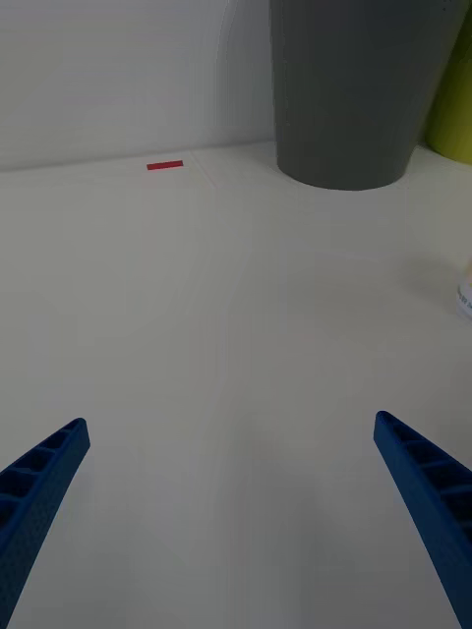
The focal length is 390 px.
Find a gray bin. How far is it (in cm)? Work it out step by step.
Location: (346, 94)
Endpoints: (274, 94), (434, 94)
Span in the image = 434 − 274 = 160 px
Actual span ≈ 15.9 cm
Distance = focal length × actual span ÷ span in the image = 390 × 15.9 ÷ 160 = 38.8 cm
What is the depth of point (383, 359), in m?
0.249
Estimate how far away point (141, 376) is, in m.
0.244
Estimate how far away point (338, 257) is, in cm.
33.5
